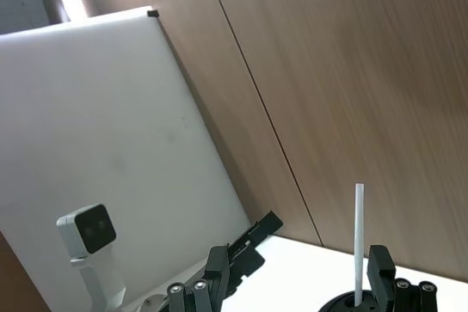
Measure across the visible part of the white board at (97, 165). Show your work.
True span ≈ 56.4 cm
Edge pixels: (36, 30), (152, 287)
Span in pixels = √((152 - 36)² + (287 - 30)²) = 282 px
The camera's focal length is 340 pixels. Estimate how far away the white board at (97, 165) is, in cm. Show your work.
Distance = focal length · true span / span in pixels = 340 · 56.4 / 282 = 68.0 cm
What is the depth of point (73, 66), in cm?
66.1
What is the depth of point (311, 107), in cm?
44.5
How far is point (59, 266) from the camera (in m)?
0.673
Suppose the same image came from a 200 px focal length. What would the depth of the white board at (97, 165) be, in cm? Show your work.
Distance = focal length · true span / span in pixels = 200 · 56.4 / 282 = 40.0 cm
